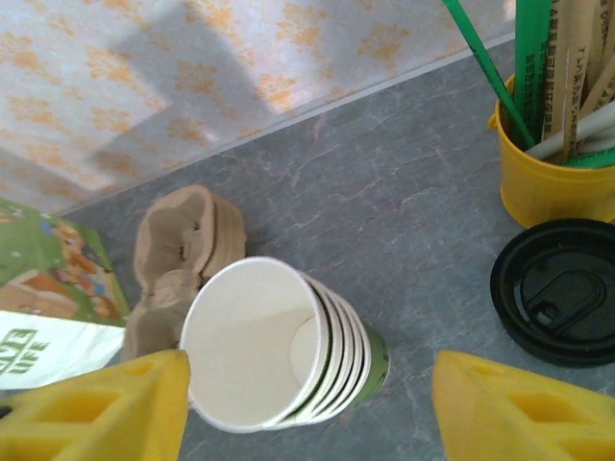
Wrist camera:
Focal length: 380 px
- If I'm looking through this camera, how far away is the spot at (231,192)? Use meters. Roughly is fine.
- I'd say 0.49 meters.
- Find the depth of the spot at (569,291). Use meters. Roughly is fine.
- Estimated at 0.24 meters.
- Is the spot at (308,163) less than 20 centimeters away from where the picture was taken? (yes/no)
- No
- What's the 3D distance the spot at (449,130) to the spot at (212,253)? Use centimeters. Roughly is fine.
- Straight line: 27 centimeters.
